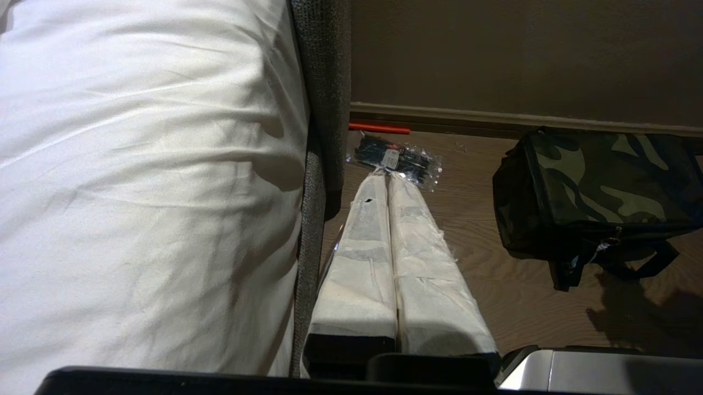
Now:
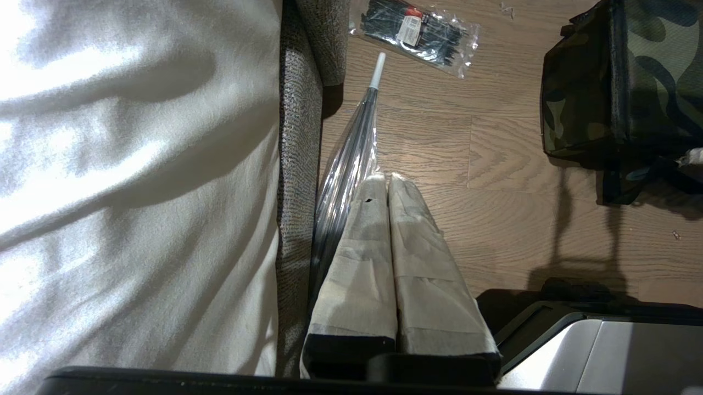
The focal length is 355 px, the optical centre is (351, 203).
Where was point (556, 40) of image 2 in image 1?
[498, 166]
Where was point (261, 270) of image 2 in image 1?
[287, 276]
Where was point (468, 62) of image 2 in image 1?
[436, 181]
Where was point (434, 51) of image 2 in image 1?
[409, 173]
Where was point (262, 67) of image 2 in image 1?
[299, 149]
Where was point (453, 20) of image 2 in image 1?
[422, 152]
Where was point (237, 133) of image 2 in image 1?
[288, 172]
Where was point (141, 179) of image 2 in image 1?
[261, 160]
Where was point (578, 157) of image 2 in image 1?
[530, 249]
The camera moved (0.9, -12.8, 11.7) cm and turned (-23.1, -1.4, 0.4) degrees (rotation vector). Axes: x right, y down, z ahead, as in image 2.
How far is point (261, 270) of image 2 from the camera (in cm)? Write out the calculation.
Match in image 1: (287, 276)
Lens distortion: small
With the camera's turn undone = (287, 276) rotated by (23.1, 1.4, -0.4) degrees = (296, 131)
Disparity in y = 131 − 270 = -139 px
Pixels from centre = 131 − 203 = -72 px
Depth = (focal length × move down − pixels from centre × move ahead) ÷ disparity = (355 × (-12.8) − (-72) × 11.7) ÷ (-139) = (-4544 − (-842.4)) ÷ (-139) = -3701.6 ÷ (-139) = 26.6 cm
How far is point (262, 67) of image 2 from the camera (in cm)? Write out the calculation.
Match in image 1: (299, 149)
Lens distortion: small
With the camera's turn undone = (299, 149) rotated by (23.1, 1.4, -0.4) degrees = (299, -16)
Disparity in y = -16 − 67 = -83 px
Pixels from centre = -16 − 203 = -219 px
Depth = (focal length × move down − pixels from centre × move ahead) ÷ disparity = (355 × (-12.8) − (-219) × 11.7) ÷ (-83) = (-4544 − (-2562.3)) ÷ (-83) = -1981.7 ÷ (-83) = 23.9 cm
